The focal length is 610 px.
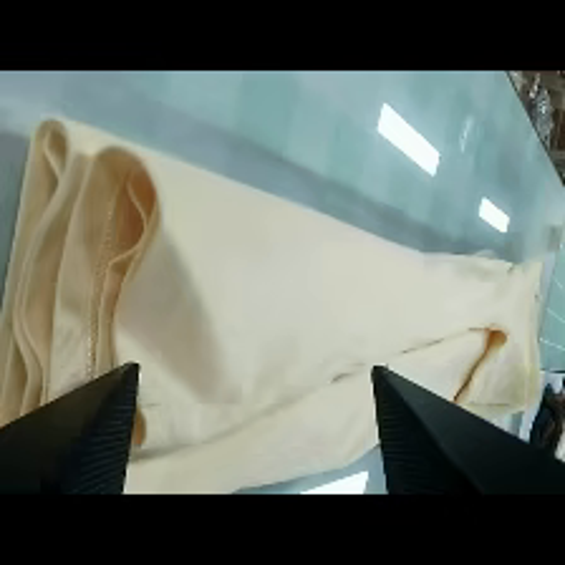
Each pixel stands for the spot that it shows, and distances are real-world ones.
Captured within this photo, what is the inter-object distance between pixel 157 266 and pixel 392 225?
0.219 m

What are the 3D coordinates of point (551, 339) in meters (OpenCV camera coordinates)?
(0.458, 0.075, 0.962)

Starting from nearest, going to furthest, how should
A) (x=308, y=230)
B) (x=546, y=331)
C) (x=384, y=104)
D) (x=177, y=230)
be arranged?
(x=177, y=230) < (x=308, y=230) < (x=384, y=104) < (x=546, y=331)

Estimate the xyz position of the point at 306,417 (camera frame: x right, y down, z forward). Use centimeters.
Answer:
(2.2, 6.4, 31.1)

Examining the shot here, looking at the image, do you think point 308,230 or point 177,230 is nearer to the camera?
point 177,230

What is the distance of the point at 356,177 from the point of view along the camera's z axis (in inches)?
13.54

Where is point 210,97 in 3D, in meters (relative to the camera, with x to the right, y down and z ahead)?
(-0.020, -0.076, 0.235)

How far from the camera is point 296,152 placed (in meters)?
0.290

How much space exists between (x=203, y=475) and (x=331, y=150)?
175 millimetres

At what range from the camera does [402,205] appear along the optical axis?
40.2cm

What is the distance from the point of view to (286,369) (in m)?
0.293

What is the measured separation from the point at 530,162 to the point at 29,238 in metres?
0.627

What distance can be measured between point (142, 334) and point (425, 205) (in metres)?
0.279

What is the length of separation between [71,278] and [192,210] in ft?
0.182

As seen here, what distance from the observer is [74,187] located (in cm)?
18.9

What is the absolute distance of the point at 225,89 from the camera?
242mm

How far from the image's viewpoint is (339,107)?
0.317 m

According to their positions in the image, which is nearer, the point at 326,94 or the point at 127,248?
the point at 127,248

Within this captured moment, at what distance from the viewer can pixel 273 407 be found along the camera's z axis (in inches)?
11.45

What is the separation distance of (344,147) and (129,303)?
167 millimetres

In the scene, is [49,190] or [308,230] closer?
[49,190]

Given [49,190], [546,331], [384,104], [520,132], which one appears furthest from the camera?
[546,331]

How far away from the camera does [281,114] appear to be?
0.275 metres
